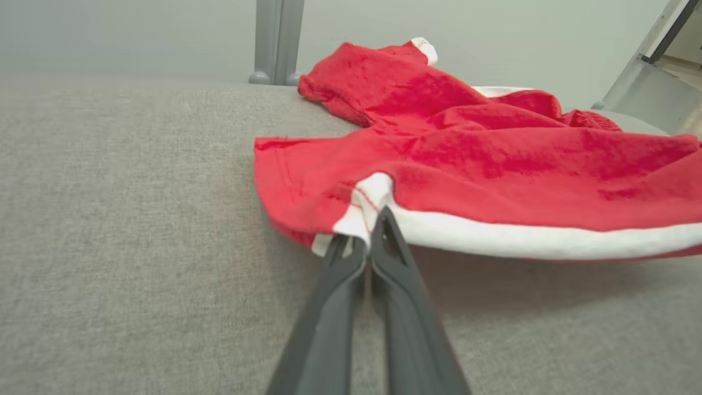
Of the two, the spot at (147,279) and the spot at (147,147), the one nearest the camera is the spot at (147,279).
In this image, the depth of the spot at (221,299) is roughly 14.2 centimetres.
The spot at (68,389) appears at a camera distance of 10.8 centimetres.
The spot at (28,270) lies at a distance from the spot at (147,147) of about 9.2 centimetres.
